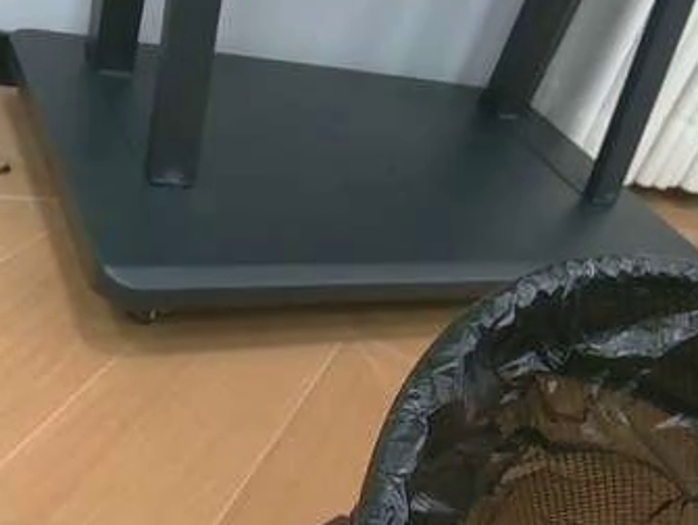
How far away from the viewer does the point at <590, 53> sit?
110.4 centimetres
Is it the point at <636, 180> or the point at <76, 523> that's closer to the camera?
the point at <76, 523>
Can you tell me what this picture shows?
A dark platform with four upright legs stands on a tan floor with pale lines, with a black-lined bin in front of it and white pleated fabric behind.
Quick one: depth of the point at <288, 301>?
66.2 centimetres
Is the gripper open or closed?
I can't tell, because no gripper is clearly visible in this photo.
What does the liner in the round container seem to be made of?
It seems to be made of thin, shiny black plastic.
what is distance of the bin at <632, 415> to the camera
25.3 centimetres
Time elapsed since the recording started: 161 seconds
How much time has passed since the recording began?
161 seconds
